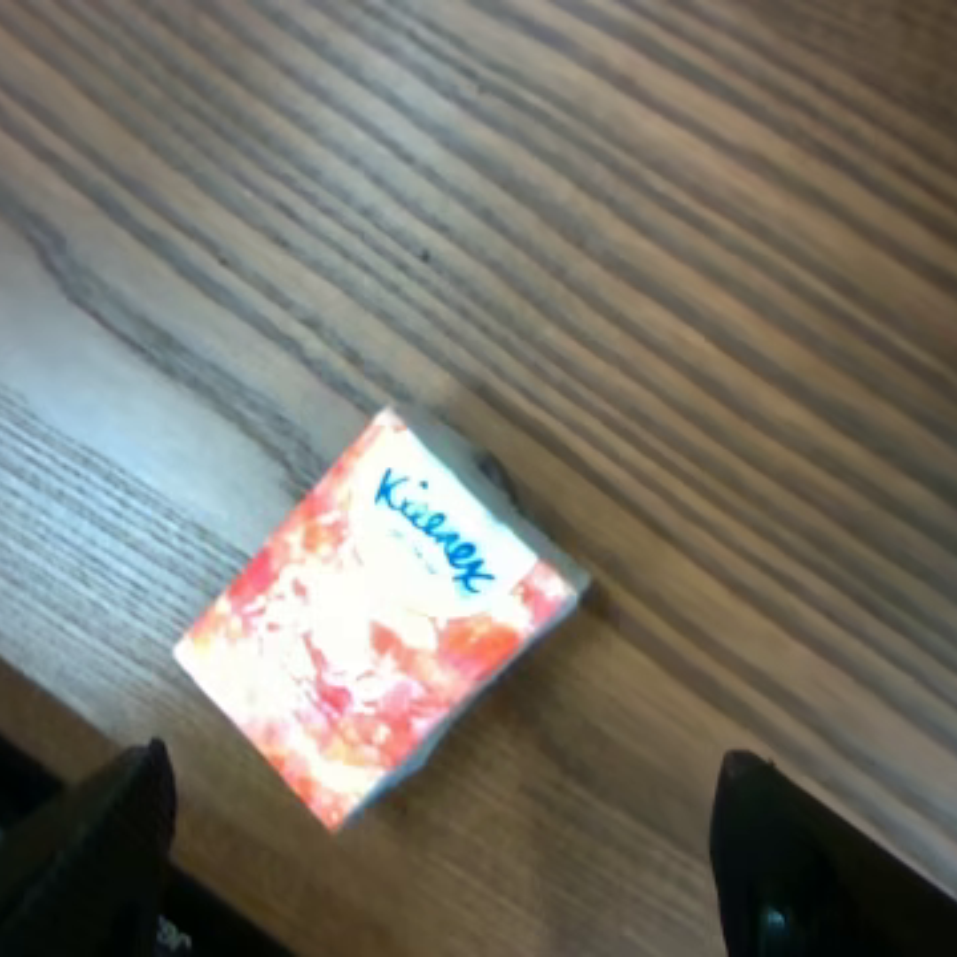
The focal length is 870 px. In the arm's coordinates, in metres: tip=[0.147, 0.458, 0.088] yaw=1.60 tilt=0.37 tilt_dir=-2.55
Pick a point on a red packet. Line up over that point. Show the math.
Red packet: at (405, 583)
Spot straight below the gripper: (520, 616)
Offset right in the picture ≈ -0.022 m
Offset up in the picture ≈ 0.006 m
Picture right, in the arm's axes = (cos(yaw), sin(yaw)) = (cos(1.60), sin(1.60)) = (-0.029, 1.000)
Picture up, in the arm's axes = (-sin(yaw), cos(yaw)) = (-1.000, -0.029)
Move = offset right * picture right + offset up * picture up = -0.022 * (-0.029, 1.000) + 0.006 * (-1.000, -0.029) = (-0.005, -0.022) m
New position = tip + move = (0.147, 0.458) + (-0.005, -0.022) = (0.142, 0.436) m
Length of the move = sqrt((-0.005)^2 + (-0.022)^2) = 0.023 m
Already lined up (within 0.02 m)? 0.023 >= 0.02, so no
